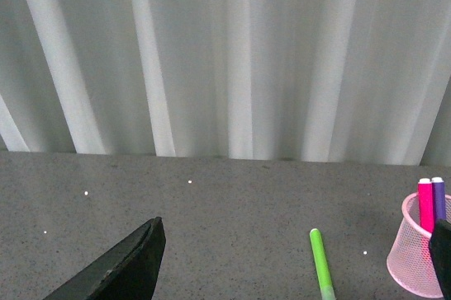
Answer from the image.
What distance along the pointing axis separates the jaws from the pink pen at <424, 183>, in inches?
8.6 in
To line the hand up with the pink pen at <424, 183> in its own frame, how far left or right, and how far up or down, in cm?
right: 16.6 cm, down: 12.8 cm
